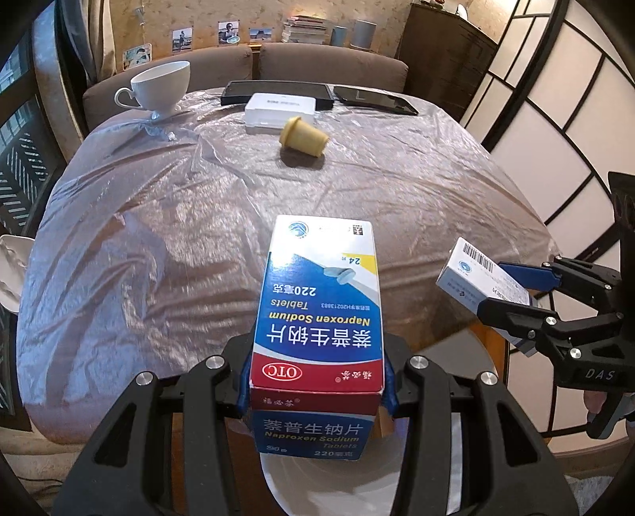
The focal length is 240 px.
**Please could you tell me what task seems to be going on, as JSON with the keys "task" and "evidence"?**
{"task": "handling or moving medicine boxes with two grippers", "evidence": "one gripper holds a printed medicine box in the foreground and another holds a small white box at the right"}

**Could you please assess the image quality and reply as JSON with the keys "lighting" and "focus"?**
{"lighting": "bright enough to see clearly, with shiny reflections on the table covering", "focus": "mostly sharp, including the nearest objects"}

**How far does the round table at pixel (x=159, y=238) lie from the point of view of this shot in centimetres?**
15.4 centimetres

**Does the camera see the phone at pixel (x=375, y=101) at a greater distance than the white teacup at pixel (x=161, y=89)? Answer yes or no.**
yes

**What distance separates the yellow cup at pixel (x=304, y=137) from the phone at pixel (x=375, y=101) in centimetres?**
21.0 centimetres

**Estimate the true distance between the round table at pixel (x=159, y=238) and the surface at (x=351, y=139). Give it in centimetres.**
22.1 centimetres

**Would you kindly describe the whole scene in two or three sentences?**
A round table draped in a shiny, wrinkled covering holds a white cup, a small yellowish cup, a white box and some flat dark items. In the foreground, black gripper jaws hold a blue, white and red medicine box, while another gripper at the right holds a smaller white box. Behind the table are a brownish padded seat, a few small pictures and a dark wooden cabinet.

